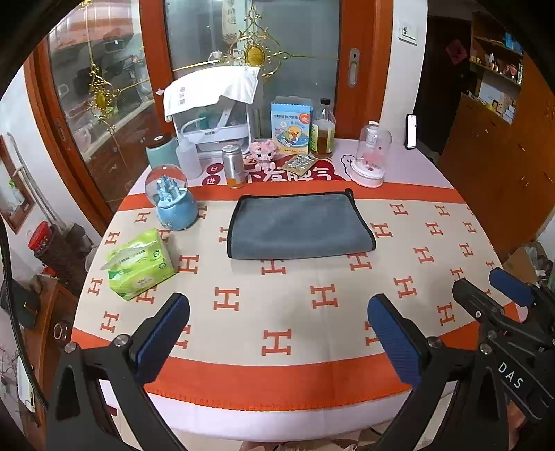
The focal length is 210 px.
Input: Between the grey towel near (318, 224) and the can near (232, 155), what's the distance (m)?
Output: 0.265 metres.
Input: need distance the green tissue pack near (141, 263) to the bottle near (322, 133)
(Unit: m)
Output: 0.584 metres.
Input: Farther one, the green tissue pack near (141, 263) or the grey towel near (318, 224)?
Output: The grey towel.
